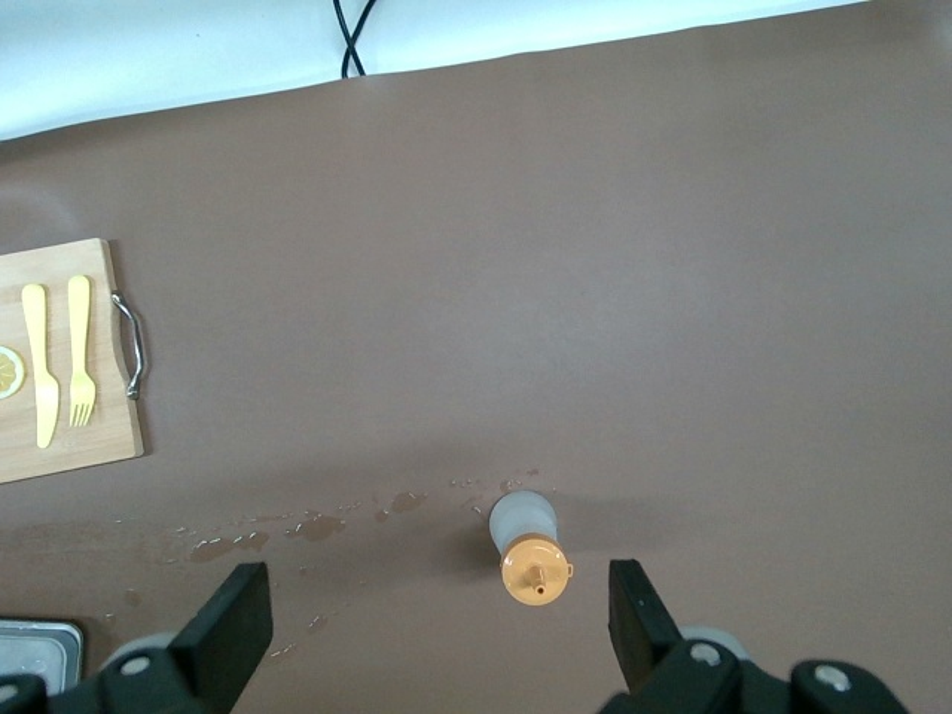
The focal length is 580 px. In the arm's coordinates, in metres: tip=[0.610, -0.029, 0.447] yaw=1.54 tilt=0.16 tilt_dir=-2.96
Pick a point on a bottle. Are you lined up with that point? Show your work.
Bottle: pixel (528, 542)
Spot straight below the gripper: (480, 432)
Offset right in the picture ≈ 0.042 m
Offset up in the picture ≈ -0.077 m
Picture right, in the arm's axes = (cos(yaw), sin(yaw)) = (cos(1.54), sin(1.54)) = (0.031, 1.000)
Picture up, in the arm's axes = (-sin(yaw), cos(yaw)) = (-1.000, 0.031)
Move = offset right × picture right + offset up × picture up = 0.042 × (0.031, 1.000) + (-0.077) × (-1.000, 0.031) = (0.078, 0.040) m
Goal = tip + move = (0.610, -0.029) + (0.078, 0.040) = (0.688, 0.011) m
Length of the move = √(0.078² + 0.040²) = 0.088 m
Lined up (within 0.02 m)? 0.088 ≥ 0.02, so no
